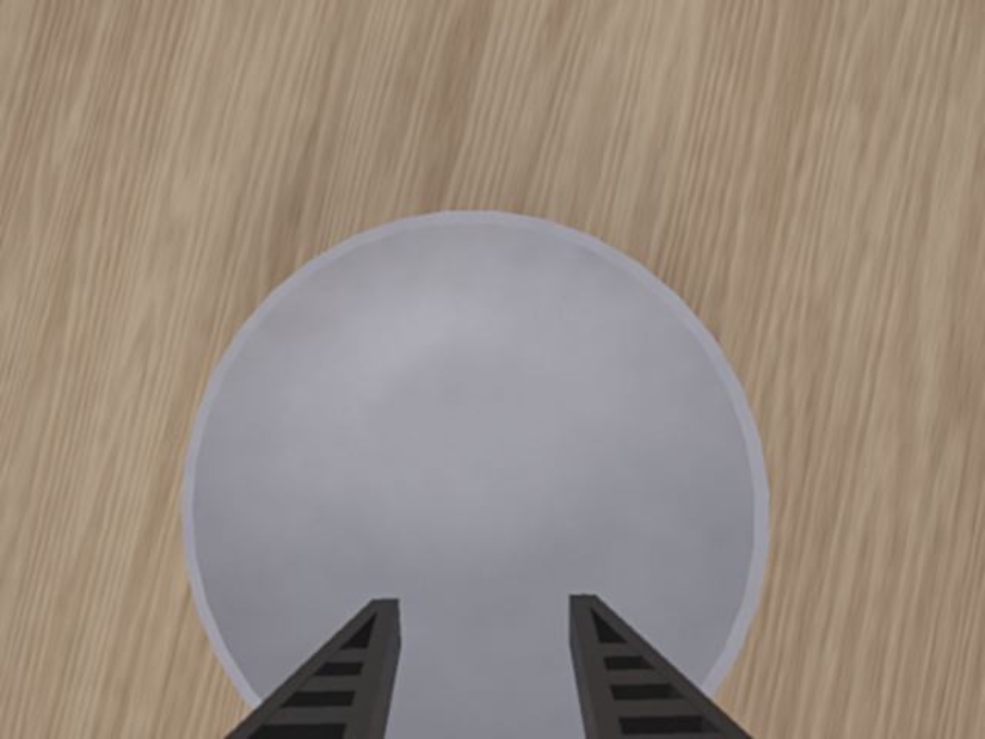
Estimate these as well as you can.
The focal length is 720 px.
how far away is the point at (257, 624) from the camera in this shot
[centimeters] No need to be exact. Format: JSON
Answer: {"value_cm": 18}
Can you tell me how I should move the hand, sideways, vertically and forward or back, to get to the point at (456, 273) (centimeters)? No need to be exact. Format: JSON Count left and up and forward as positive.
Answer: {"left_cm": 1, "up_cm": 5, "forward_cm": 7}
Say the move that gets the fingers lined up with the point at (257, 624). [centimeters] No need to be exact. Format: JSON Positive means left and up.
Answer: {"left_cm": 6, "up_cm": -3}
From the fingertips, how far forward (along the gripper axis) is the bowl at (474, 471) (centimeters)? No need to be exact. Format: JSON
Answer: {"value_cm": 7}
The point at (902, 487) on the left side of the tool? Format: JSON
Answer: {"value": false}
